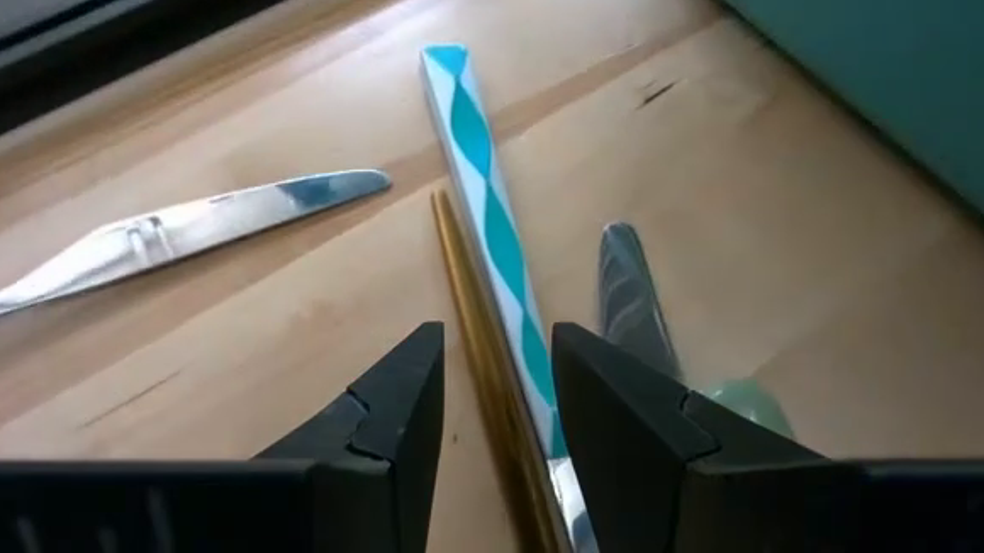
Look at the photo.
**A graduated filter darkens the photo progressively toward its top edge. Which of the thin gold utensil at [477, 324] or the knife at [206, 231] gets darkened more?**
the knife

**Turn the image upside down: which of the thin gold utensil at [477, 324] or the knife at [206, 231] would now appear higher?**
the thin gold utensil

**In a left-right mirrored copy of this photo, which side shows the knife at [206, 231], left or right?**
right

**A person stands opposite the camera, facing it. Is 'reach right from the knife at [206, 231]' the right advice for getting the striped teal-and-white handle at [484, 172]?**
no

